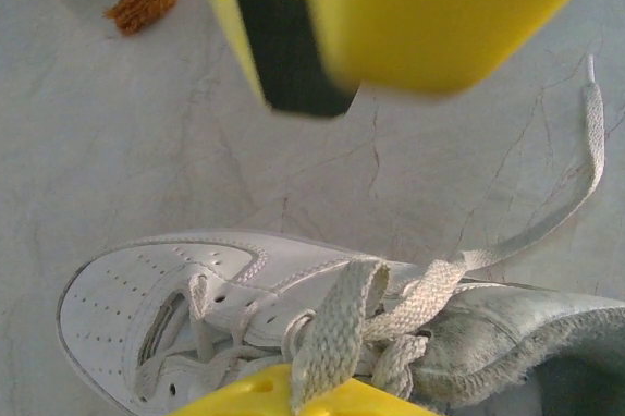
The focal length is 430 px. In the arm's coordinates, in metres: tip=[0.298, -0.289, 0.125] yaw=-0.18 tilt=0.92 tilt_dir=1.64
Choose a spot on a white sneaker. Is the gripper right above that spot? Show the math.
White sneaker: at (136, 293)
Going straight down, the gripper lands at: (369, 406)
Gap right in the picture ≈ -0.079 m
Gap up in the picture ≈ 0.039 m
Picture right, in the arm's axes = (cos(yaw), sin(yaw)) = (cos(-0.18), sin(-0.18)) = (0.984, -0.179)
Picture up, in the arm's axes = (-sin(yaw), cos(yaw)) = (0.179, 0.984)
Move = gap right × picture right + gap up × picture up = -0.079 × (0.984, -0.179) + 0.039 × (0.179, 0.984) = (-0.071, 0.053) m
Goal = tip + move = (0.298, -0.289) + (-0.071, 0.053) = (0.227, -0.236) m
Distance to move = √((-0.071)² + 0.053²) = 0.089 m
Lined up (within 0.02 m)? 0.089 ≥ 0.02, so no
